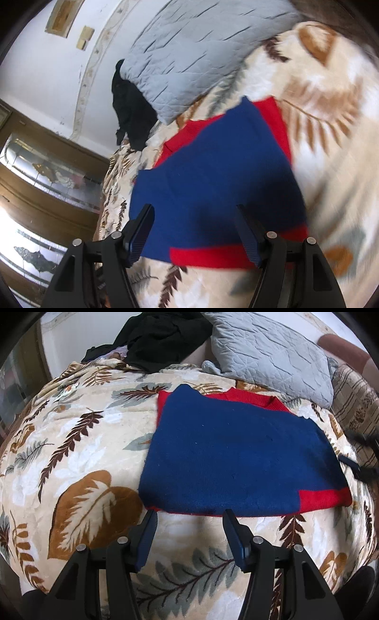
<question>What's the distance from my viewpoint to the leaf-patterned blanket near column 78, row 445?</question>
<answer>202 mm</answer>
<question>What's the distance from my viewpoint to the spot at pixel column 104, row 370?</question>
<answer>359 mm</answer>
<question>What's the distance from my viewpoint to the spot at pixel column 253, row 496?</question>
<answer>160 mm</answer>
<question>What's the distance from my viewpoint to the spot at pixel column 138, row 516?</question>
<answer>156 mm</answer>
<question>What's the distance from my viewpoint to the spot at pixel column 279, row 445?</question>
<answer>208 mm</answer>
